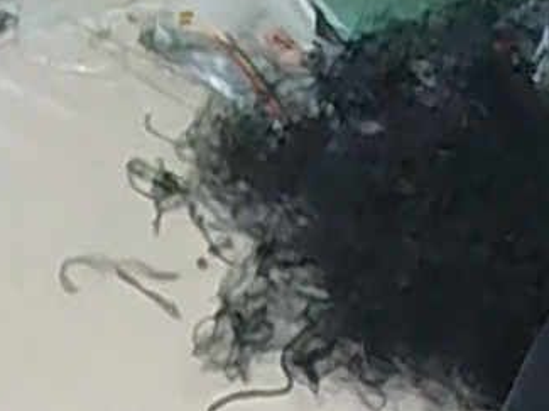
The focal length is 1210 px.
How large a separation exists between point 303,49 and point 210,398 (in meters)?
0.347

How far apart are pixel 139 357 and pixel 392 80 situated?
0.296 metres

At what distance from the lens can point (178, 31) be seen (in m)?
0.992

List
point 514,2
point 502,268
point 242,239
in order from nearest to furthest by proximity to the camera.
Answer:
point 502,268, point 242,239, point 514,2

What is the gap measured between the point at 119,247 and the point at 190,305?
0.233ft

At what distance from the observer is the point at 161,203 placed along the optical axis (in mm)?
859

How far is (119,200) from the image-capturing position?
0.857m

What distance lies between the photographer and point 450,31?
90.1cm

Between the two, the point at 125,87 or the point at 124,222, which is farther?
the point at 125,87

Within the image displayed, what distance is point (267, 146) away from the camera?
89.0cm

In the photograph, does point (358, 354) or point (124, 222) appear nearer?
point (358, 354)

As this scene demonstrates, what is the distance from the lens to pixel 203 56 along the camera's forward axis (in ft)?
3.175

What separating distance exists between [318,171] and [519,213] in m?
0.160

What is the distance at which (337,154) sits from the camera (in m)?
0.866

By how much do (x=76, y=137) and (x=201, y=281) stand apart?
169 mm

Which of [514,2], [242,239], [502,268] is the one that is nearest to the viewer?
[502,268]

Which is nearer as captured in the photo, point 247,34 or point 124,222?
point 124,222

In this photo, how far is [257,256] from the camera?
2.660 ft

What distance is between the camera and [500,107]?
2.773 feet

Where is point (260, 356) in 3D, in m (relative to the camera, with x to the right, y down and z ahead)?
(-0.008, 0.092, 0.751)

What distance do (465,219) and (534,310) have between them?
70 mm

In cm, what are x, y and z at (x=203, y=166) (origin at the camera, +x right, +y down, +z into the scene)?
(-5.1, -2.8, 88.2)

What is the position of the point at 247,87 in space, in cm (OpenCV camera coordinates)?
(-2.1, -9.2, 94.5)
